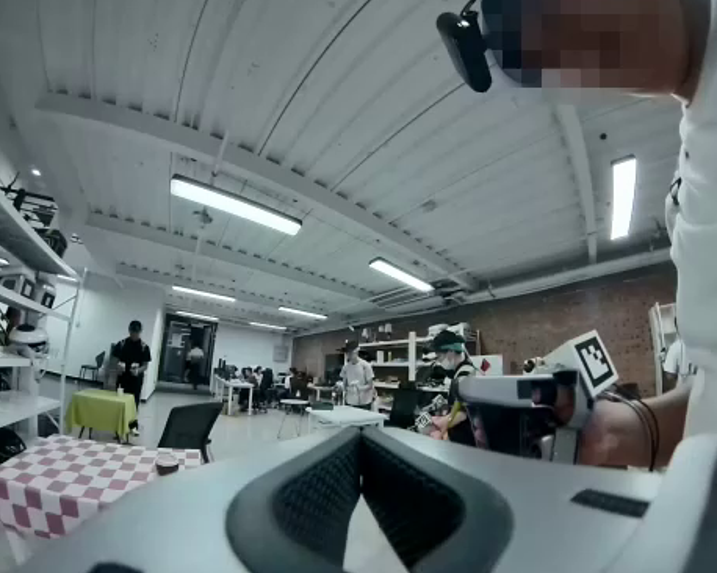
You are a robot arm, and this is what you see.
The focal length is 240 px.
Question: Does the camera see the point at x=169, y=205 at a greater distance than the point at x=378, y=279?
Answer: no

Question: Range to the point at x=431, y=185? Reply in plain English.
Answer: Close to 2.14 meters.

Question: Need depth of the point at x=187, y=340 from the camera. Reply in plain English.
Answer: I'd estimate 5.29 meters.

